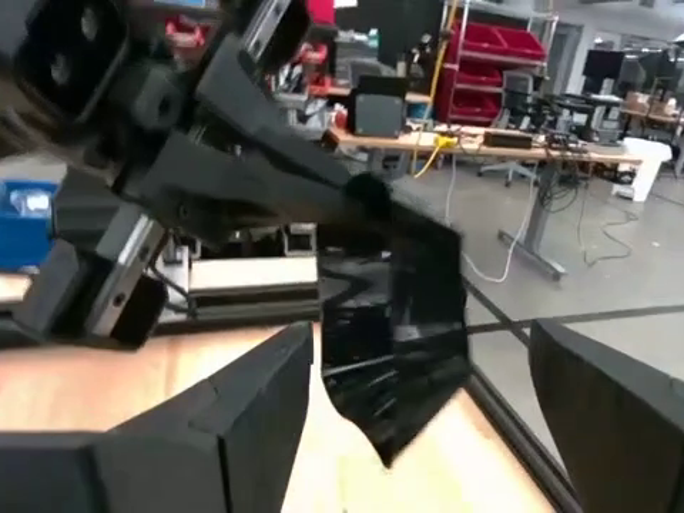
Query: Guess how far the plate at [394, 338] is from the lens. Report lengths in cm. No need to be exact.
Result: The z-distance from the camera to the plate at [394, 338] is 15 centimeters.
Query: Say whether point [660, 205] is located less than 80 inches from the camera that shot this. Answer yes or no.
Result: no
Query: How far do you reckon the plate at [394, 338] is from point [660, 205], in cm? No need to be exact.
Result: Measured point to point, the plate at [394, 338] and point [660, 205] are 545 centimeters apart.
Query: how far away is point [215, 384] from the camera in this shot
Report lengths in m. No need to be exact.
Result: The estimated depth of point [215, 384] from the camera is 0.07 meters.
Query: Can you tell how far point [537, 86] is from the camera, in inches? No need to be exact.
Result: Point [537, 86] is at a depth of 181 inches.
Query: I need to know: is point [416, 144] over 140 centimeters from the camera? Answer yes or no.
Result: yes
